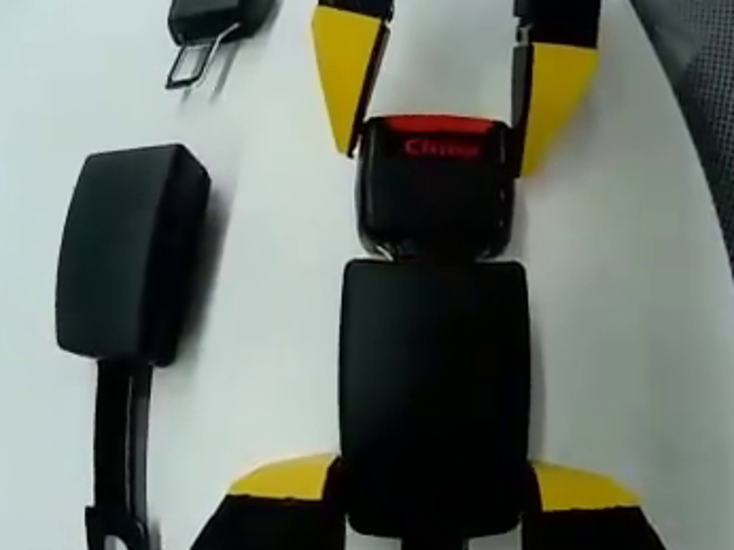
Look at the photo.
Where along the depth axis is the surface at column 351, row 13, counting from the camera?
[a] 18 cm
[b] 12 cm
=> b
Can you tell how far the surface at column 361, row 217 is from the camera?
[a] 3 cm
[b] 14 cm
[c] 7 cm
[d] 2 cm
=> b
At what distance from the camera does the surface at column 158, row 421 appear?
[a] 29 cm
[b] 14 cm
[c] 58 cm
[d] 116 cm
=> b
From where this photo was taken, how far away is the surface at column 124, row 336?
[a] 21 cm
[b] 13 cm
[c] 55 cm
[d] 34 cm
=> b
